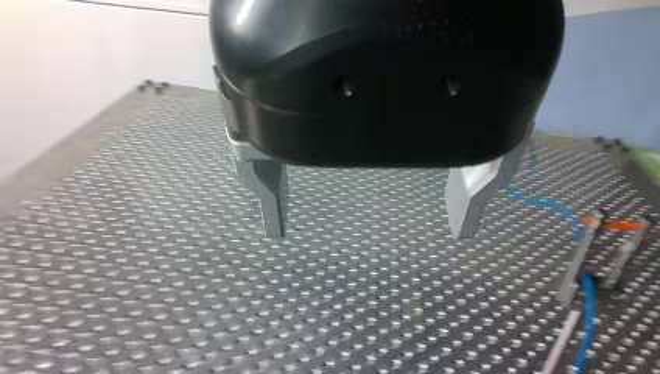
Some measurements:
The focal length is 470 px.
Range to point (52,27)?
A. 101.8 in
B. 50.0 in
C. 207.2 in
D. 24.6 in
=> B
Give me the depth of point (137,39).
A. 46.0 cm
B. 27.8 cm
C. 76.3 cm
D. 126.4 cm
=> D
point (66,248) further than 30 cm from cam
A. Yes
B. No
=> A
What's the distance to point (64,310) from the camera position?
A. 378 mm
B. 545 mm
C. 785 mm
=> A
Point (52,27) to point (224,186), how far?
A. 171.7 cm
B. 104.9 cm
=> B
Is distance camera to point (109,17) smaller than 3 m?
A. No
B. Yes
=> B
